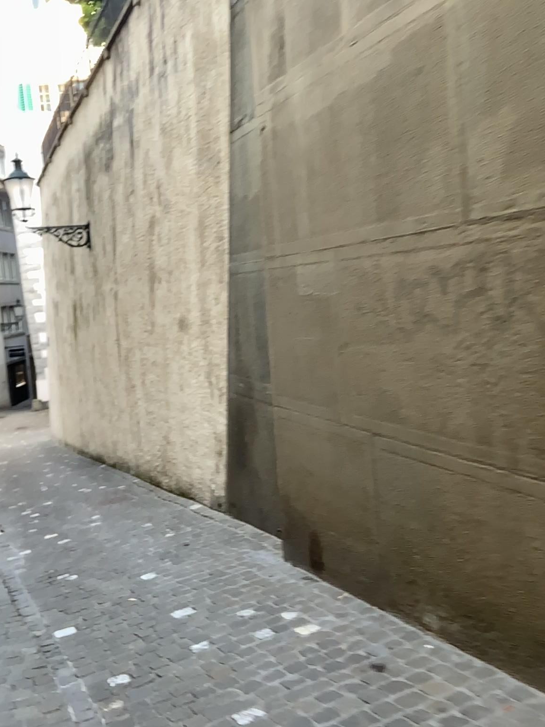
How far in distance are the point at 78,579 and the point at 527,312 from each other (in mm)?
3375

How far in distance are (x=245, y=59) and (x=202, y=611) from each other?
3.22m

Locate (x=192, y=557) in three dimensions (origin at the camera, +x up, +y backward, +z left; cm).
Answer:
(-125, -499, 52)

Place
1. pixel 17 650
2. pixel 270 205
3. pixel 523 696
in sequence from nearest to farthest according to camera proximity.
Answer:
pixel 523 696, pixel 17 650, pixel 270 205

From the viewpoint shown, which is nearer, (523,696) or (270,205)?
(523,696)

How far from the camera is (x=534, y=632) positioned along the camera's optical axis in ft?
9.08

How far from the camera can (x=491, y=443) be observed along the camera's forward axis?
9.40 feet

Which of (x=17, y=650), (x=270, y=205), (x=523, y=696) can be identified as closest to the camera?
(x=523, y=696)

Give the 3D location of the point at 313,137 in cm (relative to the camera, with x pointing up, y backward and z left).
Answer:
(115, -383, -21)

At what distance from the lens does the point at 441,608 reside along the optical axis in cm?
326

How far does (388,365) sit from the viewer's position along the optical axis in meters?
3.45

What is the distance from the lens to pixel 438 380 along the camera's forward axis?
3.13 metres

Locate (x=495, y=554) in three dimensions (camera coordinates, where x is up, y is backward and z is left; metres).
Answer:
(-0.71, -2.91, -0.83)

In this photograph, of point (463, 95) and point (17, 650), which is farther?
point (17, 650)

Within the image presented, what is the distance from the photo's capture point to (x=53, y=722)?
9.83ft

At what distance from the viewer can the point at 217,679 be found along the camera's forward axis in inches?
124

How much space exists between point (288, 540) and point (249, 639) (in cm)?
133

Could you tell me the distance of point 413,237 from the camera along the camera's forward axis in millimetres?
3153

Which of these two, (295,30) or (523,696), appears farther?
(295,30)

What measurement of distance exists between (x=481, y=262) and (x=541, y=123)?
55 cm

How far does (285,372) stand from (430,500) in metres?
1.53

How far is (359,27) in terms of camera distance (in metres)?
3.32

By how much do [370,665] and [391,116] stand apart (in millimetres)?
2215
